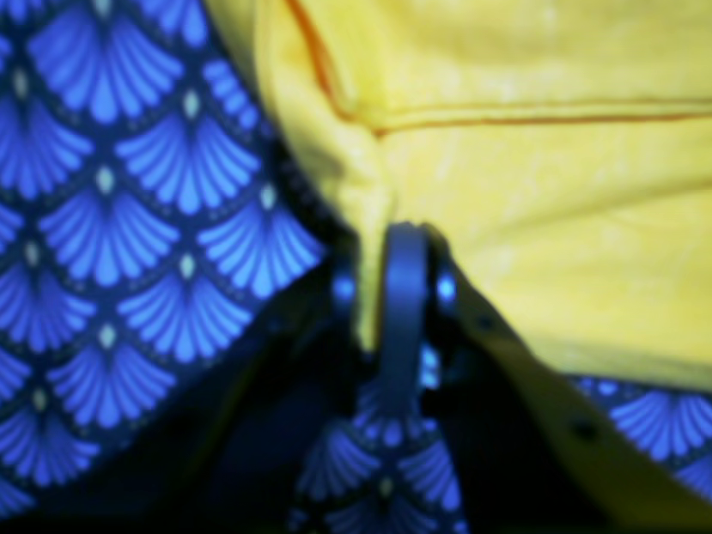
How far away does pixel (301,148) sit from the point where this was shot? 10.2 centimetres
How far away does pixel (153,205) sit from the point where this was shot? 12.0 centimetres
How far away does pixel (205,111) sit from the point where this was shot? 11.5 centimetres
How far away does pixel (114,350) sit from the point where this was shot? 12.7 centimetres
How far away does pixel (459,94) sit from the point where this was shot? 11.8 centimetres
How far away does pixel (377,438) sit from the point where this was shot? 12.8 centimetres
Is pixel (269,165) less than 6.5 centimetres from the camera? nope
what is distance between pixel (114,350) and pixel (377,438) 7.5 centimetres
